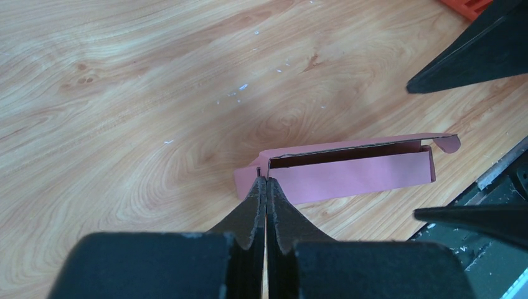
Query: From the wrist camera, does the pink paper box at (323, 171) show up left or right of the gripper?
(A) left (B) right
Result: (B) right
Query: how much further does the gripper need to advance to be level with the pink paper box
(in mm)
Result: 13 millimeters.
